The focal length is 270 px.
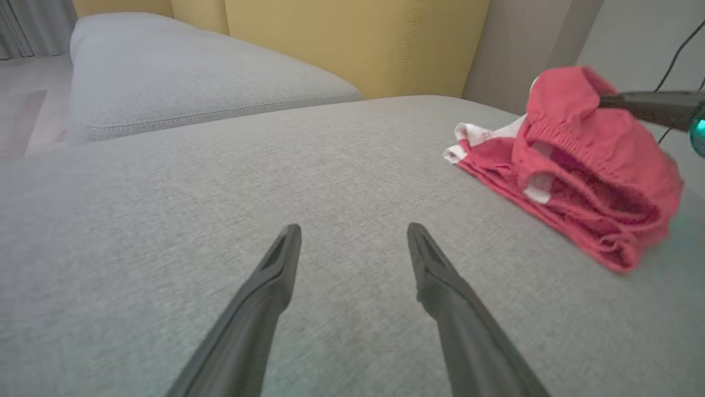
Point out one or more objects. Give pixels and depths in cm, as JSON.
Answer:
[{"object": "garment", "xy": [579, 165], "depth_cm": 19.1}]

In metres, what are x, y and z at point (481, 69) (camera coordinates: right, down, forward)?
(0.359, -0.398, 0.743)

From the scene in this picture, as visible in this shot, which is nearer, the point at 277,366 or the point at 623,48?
the point at 277,366

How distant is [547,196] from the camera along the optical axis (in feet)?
0.638

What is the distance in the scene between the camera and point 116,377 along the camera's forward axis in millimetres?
88

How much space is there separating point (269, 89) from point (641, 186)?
53.8cm

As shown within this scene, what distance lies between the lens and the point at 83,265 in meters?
0.120

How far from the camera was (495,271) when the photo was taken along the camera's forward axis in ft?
0.489

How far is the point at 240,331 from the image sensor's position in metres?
0.063

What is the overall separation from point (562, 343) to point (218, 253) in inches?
6.65

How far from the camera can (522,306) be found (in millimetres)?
133

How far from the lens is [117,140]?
0.235m

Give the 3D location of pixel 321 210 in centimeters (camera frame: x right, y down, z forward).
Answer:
(-2.0, 0.0, 16.8)

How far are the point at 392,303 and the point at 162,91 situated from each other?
51.4 centimetres

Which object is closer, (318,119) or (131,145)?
(131,145)

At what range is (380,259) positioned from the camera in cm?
14.5

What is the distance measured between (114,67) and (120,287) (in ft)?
2.152

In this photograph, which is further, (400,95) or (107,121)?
(400,95)
